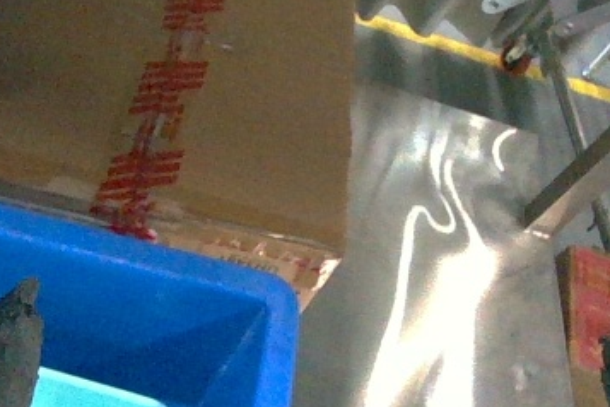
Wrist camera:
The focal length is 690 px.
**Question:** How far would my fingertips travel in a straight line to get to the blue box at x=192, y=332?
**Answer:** 0.296 m

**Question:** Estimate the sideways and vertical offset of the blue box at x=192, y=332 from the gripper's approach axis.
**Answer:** left by 0.052 m and down by 0.208 m

